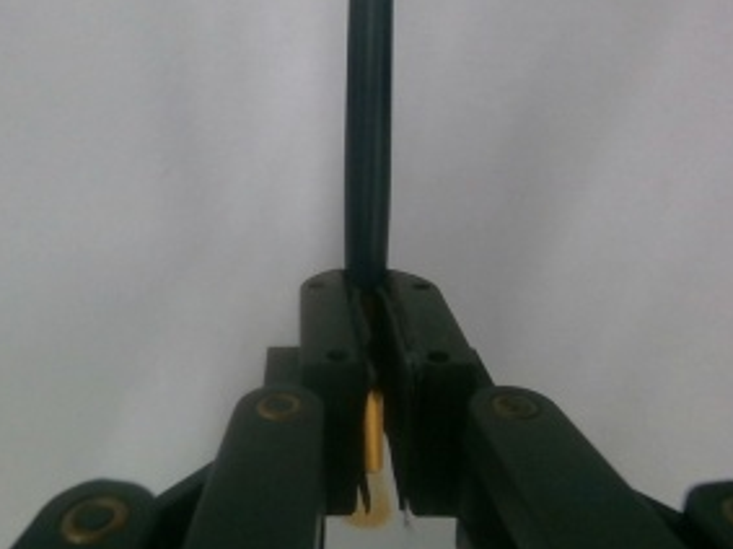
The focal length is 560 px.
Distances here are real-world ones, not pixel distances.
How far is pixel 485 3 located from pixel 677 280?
0.09 metres

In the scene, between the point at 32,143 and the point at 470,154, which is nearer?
the point at 32,143

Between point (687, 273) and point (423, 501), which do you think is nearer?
point (423, 501)

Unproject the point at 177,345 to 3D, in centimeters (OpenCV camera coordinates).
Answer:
(-4.8, 1.8, 13.7)

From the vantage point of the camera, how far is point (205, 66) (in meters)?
0.13

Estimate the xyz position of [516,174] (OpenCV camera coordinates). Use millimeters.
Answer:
(39, -26, 152)

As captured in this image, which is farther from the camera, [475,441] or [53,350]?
[53,350]

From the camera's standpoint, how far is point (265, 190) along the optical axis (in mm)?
139

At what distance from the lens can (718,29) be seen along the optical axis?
6.34 inches

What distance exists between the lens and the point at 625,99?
15.7cm

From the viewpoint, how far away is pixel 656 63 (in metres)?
0.16

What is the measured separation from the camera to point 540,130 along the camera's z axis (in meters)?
0.15

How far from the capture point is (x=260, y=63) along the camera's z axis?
13.7 cm

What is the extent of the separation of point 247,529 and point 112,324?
10.0 centimetres

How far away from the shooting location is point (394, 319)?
0.09m

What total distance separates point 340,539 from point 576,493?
0.360 feet

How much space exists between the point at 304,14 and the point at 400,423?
0.347 feet

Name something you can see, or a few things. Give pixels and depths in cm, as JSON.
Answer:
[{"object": "brush handle", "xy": [366, 128], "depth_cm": 8.0}]
